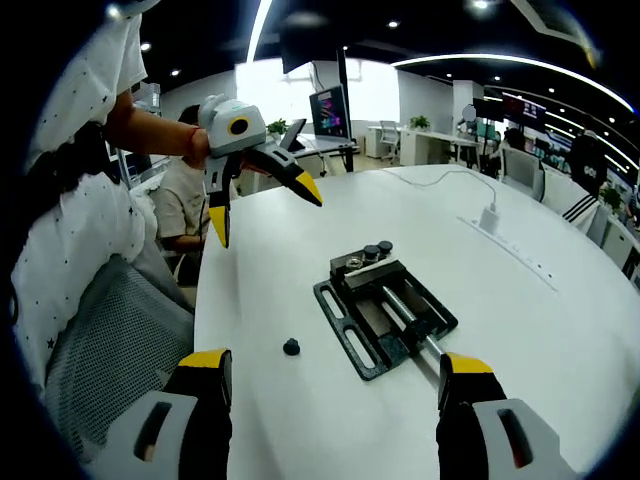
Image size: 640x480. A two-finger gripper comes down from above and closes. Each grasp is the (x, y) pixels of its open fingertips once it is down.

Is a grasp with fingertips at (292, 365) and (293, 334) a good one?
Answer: Yes

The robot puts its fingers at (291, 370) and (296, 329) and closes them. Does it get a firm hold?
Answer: Yes

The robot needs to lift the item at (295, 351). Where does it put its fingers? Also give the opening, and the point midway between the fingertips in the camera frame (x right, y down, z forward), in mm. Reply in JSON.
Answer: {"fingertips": [[275, 355], [308, 342]], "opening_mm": 40, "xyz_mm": [-42, 107, 217]}

